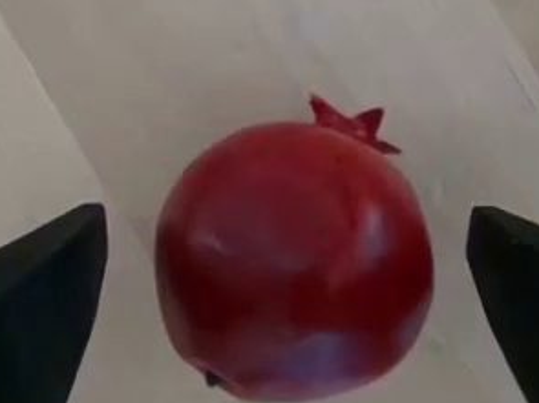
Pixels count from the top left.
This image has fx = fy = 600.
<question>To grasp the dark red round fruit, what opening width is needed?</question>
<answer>1.8 inches</answer>
